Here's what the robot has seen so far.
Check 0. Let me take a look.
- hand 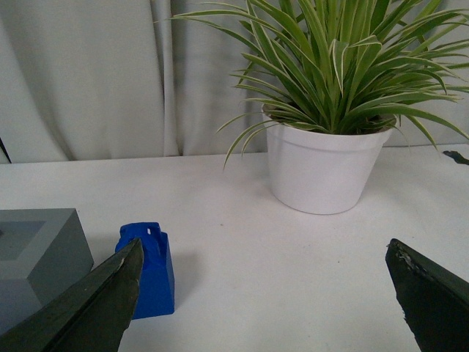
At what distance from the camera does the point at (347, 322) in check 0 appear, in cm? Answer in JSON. {"value_cm": 28.2}
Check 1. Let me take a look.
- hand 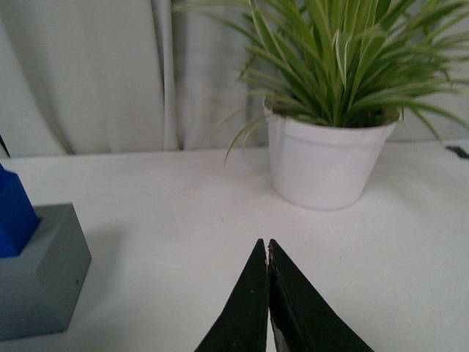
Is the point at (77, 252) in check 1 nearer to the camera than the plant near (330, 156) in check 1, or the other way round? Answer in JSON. {"value": "point at (77, 252) in check 1"}
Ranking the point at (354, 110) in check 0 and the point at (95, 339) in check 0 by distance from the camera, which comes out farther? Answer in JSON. {"value": "point at (354, 110) in check 0"}
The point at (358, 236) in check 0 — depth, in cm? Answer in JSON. {"value_cm": 39.3}
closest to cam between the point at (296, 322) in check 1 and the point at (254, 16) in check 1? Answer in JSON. {"value": "point at (296, 322) in check 1"}
